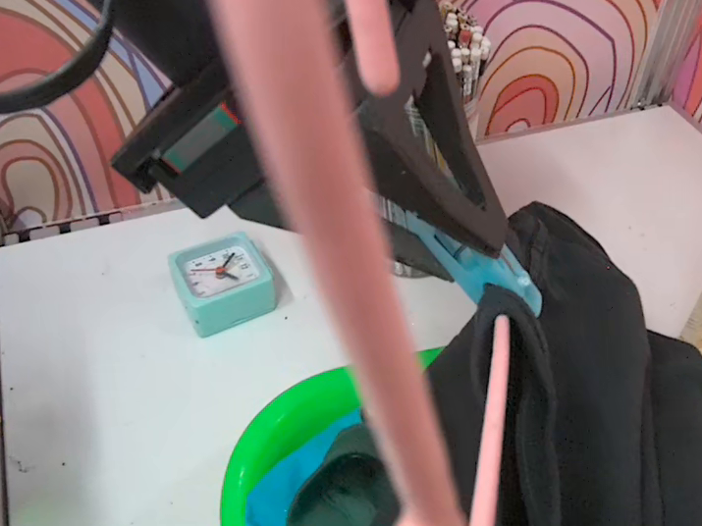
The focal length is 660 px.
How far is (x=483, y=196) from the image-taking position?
21.7cm

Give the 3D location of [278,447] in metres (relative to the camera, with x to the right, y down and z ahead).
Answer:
(-0.032, 0.085, 0.340)

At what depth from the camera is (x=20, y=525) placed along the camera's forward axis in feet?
1.365

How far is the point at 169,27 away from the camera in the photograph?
0.571 feet

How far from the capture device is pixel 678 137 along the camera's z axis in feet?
2.331

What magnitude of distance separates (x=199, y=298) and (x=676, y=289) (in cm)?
39.4

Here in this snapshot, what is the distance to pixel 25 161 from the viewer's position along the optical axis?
612mm

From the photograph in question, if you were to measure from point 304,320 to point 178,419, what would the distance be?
0.111 metres

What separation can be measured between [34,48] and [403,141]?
47.2 cm

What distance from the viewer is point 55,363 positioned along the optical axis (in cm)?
49.2

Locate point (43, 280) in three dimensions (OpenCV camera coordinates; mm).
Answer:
(-221, 12, 545)

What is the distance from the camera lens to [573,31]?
0.709 meters

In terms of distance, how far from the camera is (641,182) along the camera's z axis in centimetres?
64.9

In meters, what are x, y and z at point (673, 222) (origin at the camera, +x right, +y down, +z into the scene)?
(0.320, -0.038, 0.604)

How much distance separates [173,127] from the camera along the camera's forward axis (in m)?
0.187
